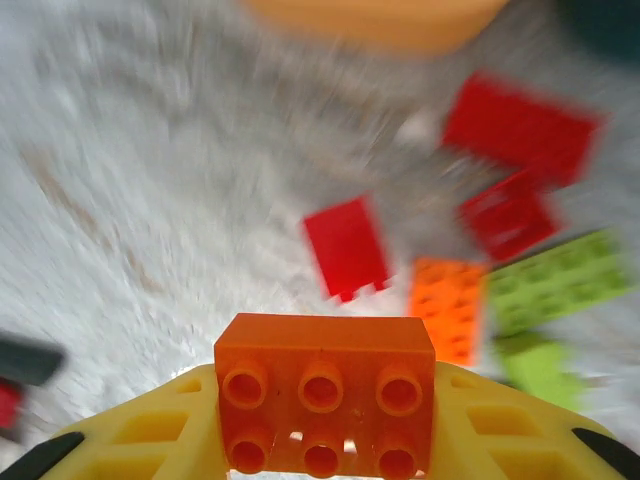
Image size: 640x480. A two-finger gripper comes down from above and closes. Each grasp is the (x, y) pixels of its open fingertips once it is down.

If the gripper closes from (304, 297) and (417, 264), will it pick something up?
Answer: Yes

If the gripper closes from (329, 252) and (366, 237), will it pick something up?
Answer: No

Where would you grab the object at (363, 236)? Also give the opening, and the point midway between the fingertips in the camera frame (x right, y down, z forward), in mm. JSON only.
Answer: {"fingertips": [[300, 269], [401, 232]], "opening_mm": 54, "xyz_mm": [14, 6, 196]}

